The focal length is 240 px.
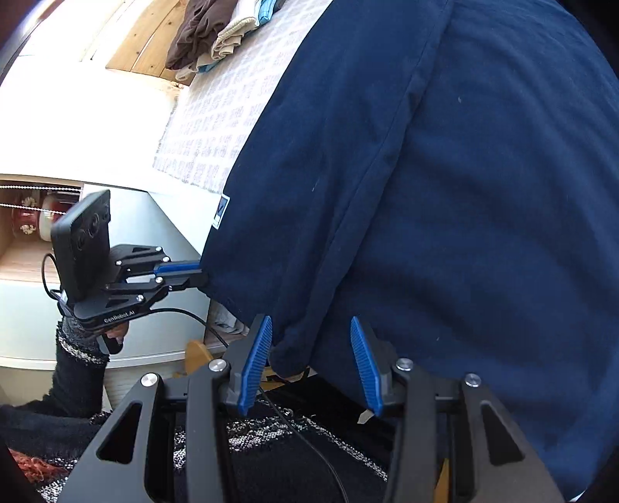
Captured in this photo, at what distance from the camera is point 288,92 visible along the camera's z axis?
0.205 metres

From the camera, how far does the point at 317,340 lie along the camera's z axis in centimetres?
16.3

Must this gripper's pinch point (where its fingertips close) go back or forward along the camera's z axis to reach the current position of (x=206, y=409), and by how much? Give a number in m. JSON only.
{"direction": "back", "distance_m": 0.078}

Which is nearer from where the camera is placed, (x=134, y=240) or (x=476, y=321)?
(x=476, y=321)

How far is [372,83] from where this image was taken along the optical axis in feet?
0.472

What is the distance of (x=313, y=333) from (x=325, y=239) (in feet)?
0.216

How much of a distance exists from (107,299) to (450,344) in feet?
0.850

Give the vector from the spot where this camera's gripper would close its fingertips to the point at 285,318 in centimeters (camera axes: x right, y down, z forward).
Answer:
(-2.0, 1.1, 4.7)

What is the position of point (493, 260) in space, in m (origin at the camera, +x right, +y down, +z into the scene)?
(0.095, 0.003, 0.097)

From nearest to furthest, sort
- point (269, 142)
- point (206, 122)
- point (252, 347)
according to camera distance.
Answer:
point (252, 347), point (269, 142), point (206, 122)

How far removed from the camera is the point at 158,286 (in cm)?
18.3

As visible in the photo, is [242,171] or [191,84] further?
[191,84]

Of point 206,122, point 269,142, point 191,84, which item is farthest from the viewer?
point 191,84

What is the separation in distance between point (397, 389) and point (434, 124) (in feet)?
0.478

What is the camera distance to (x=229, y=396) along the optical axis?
61 mm

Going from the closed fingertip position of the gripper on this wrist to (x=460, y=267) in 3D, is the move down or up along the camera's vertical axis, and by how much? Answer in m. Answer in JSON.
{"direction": "up", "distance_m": 0.031}

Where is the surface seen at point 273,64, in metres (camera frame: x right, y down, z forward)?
(-0.053, -0.277, 0.258)

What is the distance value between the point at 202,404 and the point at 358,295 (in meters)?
0.108

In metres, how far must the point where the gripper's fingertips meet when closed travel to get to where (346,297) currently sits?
0.029

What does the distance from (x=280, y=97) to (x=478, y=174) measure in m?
0.206

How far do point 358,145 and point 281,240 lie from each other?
0.310 ft

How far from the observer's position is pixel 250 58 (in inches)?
12.08

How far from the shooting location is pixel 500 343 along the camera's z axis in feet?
0.294

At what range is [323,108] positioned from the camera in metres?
0.171

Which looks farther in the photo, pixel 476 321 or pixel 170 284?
pixel 170 284

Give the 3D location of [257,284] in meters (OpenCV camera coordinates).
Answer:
(-0.045, 0.025, 0.200)

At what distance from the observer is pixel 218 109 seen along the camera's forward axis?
0.343 meters
